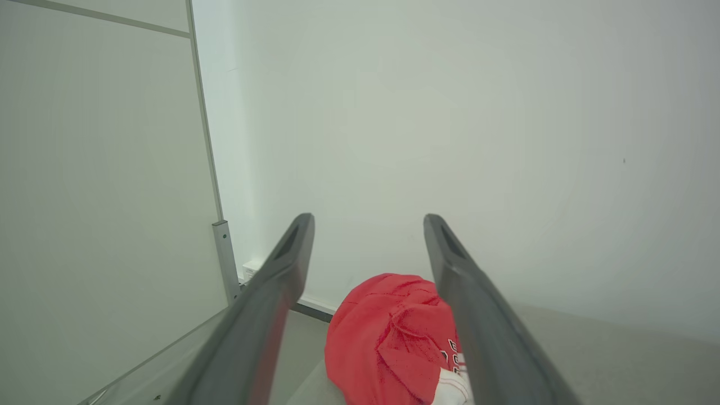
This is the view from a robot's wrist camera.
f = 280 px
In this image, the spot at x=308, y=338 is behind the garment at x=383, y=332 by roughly 19.5 in.
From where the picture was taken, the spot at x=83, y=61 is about 20.3 in away.
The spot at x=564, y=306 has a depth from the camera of 22.5 in.
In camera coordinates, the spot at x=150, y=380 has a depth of 27.8 in.
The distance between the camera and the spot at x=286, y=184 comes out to 34.1 in.
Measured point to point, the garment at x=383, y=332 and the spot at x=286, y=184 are 25.2 in apart.
